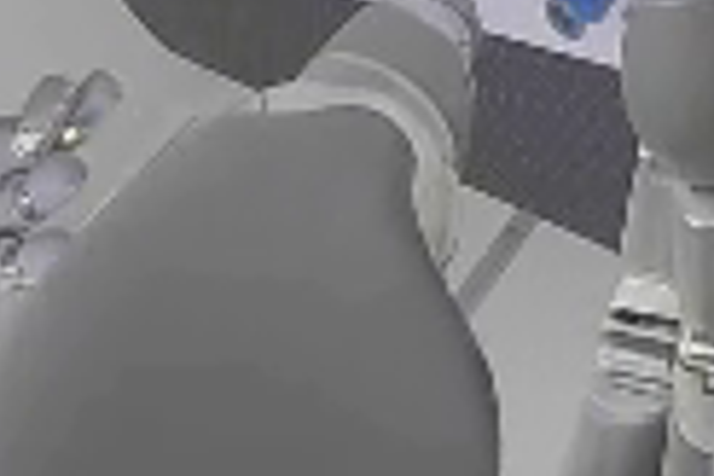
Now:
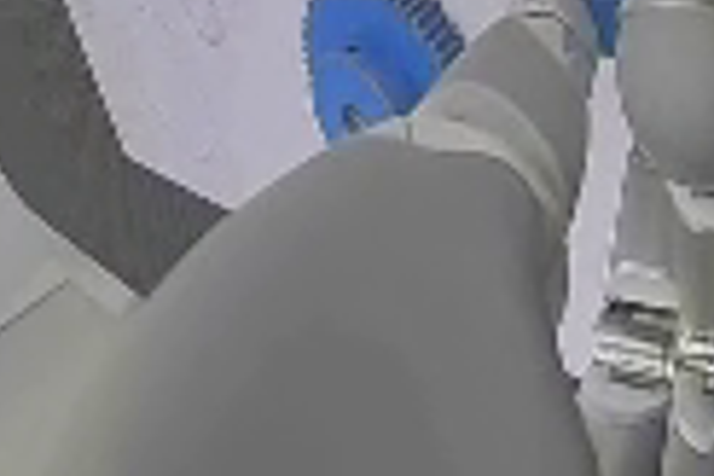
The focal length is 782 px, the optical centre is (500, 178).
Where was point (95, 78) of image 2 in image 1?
out of view
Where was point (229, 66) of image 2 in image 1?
out of view
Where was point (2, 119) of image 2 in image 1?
out of view
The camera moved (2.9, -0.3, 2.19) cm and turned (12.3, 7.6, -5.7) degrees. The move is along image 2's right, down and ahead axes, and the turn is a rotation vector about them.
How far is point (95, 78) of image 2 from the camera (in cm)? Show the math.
Same point in image 1: out of view, so can't triangulate
Depth ≈ 36.0 cm
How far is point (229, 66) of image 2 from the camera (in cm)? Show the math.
Same point in image 1: out of view, so can't triangulate
Depth ≈ 26.8 cm
